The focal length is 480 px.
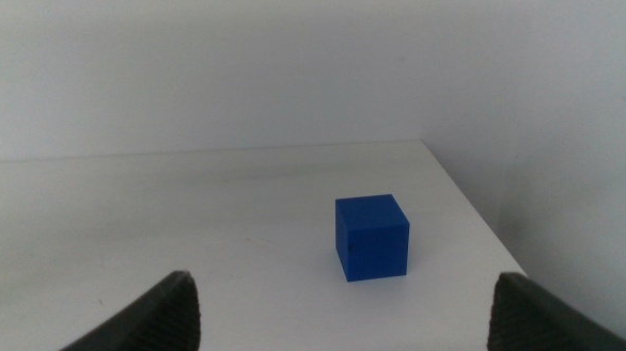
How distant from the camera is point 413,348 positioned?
335mm

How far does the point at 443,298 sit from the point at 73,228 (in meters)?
0.36

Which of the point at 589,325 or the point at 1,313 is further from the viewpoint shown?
the point at 1,313

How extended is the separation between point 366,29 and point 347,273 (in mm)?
339

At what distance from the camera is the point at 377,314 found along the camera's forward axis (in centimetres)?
36.6

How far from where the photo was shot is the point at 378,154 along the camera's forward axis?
2.111ft

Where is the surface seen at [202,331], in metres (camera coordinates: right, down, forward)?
(-0.081, 0.114, 0.356)

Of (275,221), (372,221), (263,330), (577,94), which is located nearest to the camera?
(263,330)

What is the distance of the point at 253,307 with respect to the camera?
377mm

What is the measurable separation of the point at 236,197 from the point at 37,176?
0.25m

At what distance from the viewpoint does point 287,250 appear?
446mm

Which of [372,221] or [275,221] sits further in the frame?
[275,221]

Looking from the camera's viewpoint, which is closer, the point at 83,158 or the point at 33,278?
the point at 33,278

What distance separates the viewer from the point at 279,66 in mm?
616

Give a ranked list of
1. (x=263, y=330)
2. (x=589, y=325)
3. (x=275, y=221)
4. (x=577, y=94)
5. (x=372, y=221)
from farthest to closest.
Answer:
(x=577, y=94)
(x=275, y=221)
(x=372, y=221)
(x=263, y=330)
(x=589, y=325)

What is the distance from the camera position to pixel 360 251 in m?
0.39

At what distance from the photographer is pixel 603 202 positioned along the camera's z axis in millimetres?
503

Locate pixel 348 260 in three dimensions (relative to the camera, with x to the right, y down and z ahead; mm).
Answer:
(29, 69, 390)

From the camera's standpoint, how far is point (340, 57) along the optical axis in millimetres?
618

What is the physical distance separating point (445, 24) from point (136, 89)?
400 millimetres

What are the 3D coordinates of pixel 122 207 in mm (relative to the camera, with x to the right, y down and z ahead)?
(-203, 34, 521)

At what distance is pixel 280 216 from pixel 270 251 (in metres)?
0.06

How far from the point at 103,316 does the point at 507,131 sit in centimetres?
56.7
